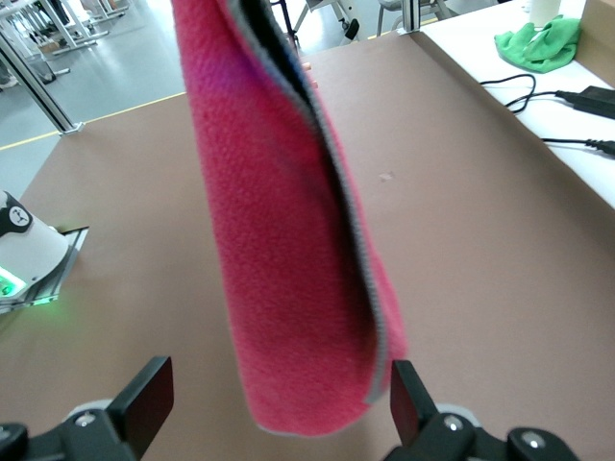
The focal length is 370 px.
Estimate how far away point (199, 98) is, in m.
0.135
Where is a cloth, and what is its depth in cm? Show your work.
Location: (288, 239)
Opposite edges: (212, 224), (357, 195)
Apparent size = sqrt((357 - 212)^2 + (224 - 195)^2) = 148 px
Real size: about 6.4 cm
Depth = focal length * real size / apparent size = 370 * 6.4 / 148 = 16.0 cm
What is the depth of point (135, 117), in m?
1.139
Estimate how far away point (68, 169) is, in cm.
100.3
